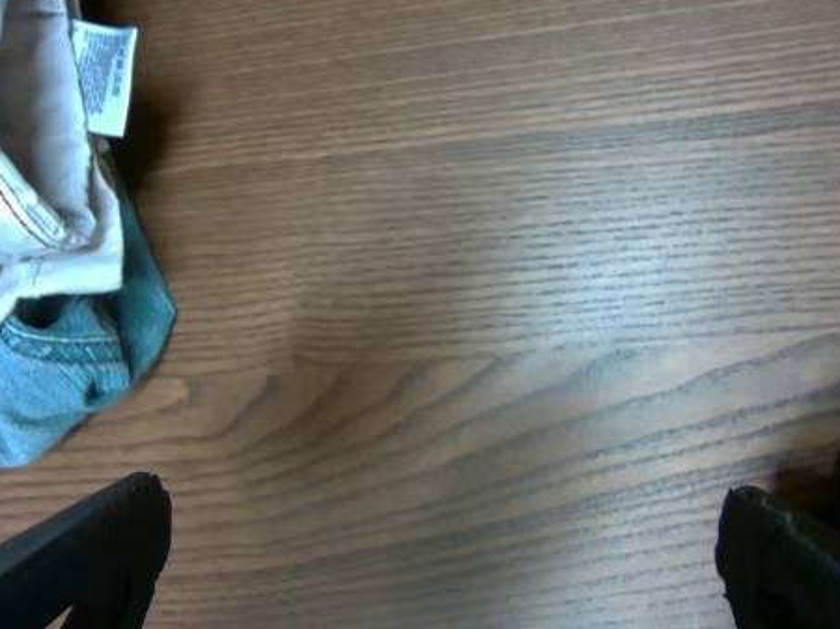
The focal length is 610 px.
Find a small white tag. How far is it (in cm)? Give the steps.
Location: (103, 43)
Endpoints: (93, 132), (105, 26)
Size in pixels = √((105 − 93)² + (132 − 26)²) = 107 px
Physical size ≈ 3.6 cm
Distance from the camera = focal length × physical size / size in pixels = 610 × 3.6 / 107 = 20.5 cm
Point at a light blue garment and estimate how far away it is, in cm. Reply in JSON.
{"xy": [75, 348], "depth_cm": 20.7}
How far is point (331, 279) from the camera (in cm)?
25.5
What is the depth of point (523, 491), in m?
0.244
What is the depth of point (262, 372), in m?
0.255
